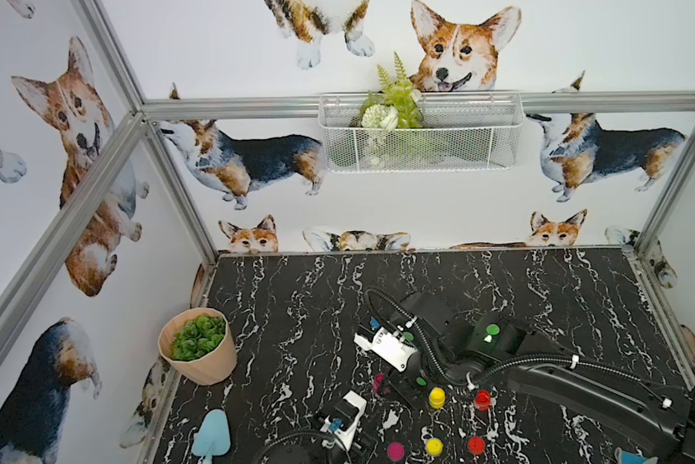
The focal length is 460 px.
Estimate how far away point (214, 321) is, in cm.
95.4
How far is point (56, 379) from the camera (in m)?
0.71
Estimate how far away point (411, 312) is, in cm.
55.8
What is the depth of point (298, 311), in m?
1.12
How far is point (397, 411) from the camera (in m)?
0.94
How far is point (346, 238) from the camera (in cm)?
126.0
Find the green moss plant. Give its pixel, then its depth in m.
(200, 334), 0.927 m
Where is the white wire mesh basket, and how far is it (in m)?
(482, 129), 0.863 m
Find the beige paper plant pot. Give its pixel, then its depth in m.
(207, 368), 0.905 m
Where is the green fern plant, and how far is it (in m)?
(396, 104), 0.839 m
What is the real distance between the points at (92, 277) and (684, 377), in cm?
119.6
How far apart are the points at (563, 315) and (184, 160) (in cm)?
96.1
